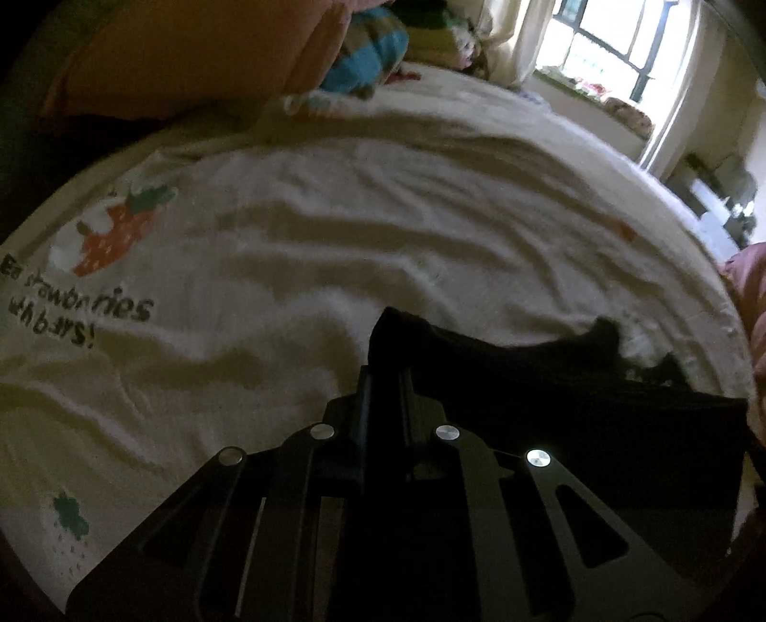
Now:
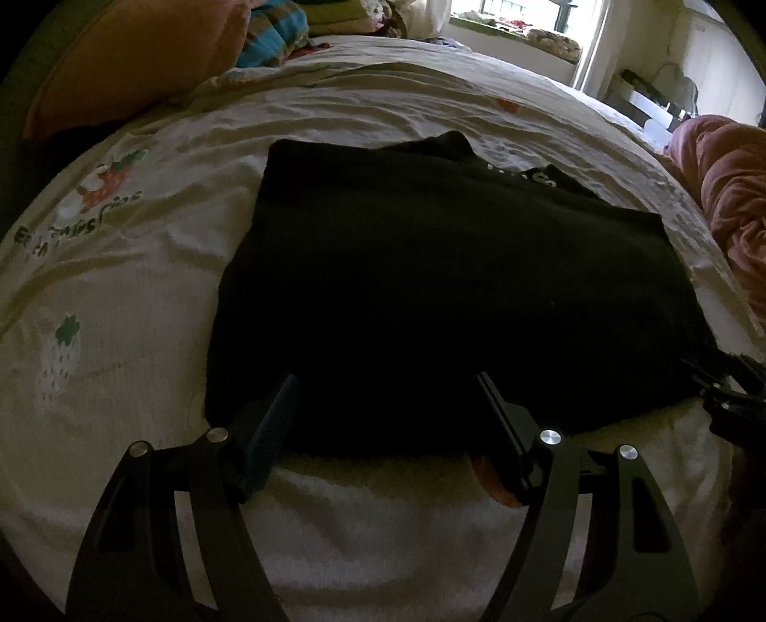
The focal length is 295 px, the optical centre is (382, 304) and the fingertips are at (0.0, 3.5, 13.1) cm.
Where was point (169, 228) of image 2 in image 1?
[201, 425]
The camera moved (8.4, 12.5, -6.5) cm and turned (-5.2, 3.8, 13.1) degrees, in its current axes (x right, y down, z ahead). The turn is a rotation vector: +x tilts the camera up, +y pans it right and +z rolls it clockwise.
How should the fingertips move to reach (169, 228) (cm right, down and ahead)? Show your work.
Same point in image 1: (201, 425)
Lens distortion: too large to triangulate
Depth by eye ≈ 17.6 cm
Right of the camera ≈ -16.2 cm
Down from the camera ≈ -5.8 cm
Offset = (right, down, depth) - fingertips = (-16.2, -5.8, 17.6) - (0.0, 3.5, 13.1) = (-16.2, -9.3, 4.5) cm
Between the fingers? no
